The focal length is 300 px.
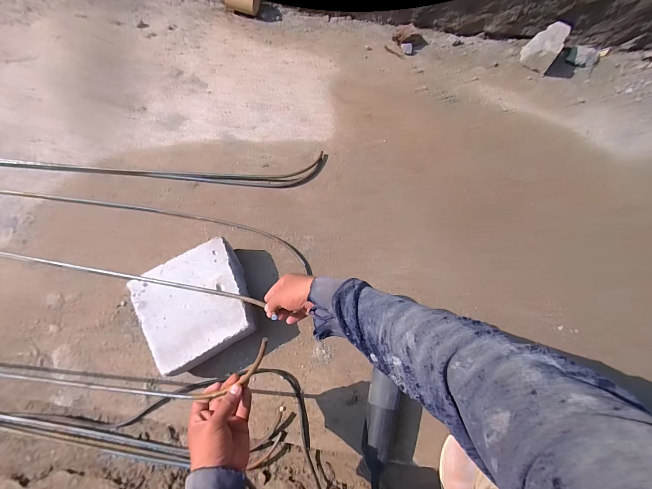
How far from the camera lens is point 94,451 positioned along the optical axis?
544mm

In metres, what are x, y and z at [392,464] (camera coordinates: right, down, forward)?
(0.118, 0.390, 0.533)

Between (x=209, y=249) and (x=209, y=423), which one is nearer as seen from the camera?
(x=209, y=423)

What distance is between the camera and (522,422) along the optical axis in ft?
0.617

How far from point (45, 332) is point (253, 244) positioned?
0.447 meters

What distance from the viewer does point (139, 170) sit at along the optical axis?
0.730 m

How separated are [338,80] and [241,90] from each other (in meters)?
0.271

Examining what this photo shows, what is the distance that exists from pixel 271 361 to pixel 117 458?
312 millimetres

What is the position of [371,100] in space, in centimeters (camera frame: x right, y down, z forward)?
(12.2, -39.2, 81.6)

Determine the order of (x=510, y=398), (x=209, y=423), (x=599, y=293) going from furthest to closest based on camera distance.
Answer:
(x=599, y=293) > (x=209, y=423) > (x=510, y=398)

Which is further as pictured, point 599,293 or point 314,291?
point 599,293

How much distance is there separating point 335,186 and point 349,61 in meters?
0.417

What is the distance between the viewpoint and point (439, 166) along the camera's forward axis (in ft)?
2.522

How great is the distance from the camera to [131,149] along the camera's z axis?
758mm

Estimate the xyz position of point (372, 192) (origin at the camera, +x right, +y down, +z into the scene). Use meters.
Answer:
(0.113, -0.125, 0.730)

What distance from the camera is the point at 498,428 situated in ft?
0.669

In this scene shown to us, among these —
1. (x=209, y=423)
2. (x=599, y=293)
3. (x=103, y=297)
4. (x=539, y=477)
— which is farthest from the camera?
(x=599, y=293)

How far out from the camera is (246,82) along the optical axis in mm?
835

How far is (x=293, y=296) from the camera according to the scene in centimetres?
42.4

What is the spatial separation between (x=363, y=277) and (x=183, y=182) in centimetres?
48.3

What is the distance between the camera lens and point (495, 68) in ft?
2.844

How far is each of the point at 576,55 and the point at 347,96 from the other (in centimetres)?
67.5

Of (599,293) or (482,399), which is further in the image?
(599,293)
